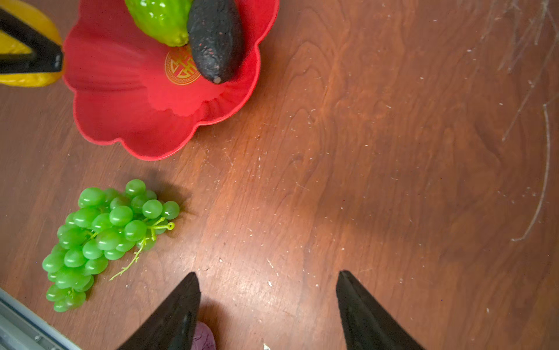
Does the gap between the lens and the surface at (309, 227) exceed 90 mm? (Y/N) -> Y
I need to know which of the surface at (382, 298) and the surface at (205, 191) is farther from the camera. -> The surface at (205, 191) sits farther back.
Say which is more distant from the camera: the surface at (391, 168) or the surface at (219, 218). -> My answer is the surface at (219, 218).
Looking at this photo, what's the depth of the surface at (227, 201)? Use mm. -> 222 mm or so.
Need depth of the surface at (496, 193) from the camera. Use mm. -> I'd estimate 172 mm.
